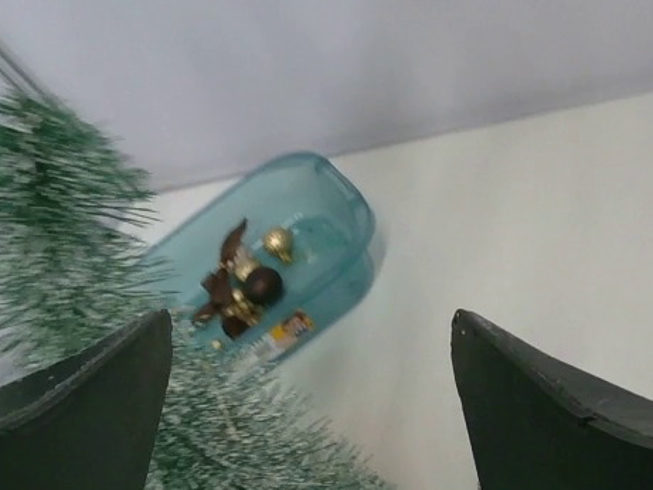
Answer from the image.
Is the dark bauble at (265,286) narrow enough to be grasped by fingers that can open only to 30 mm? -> no
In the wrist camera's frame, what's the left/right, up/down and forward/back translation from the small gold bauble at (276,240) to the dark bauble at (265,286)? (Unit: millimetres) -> 9 mm to the left; 56 mm down; 54 mm back
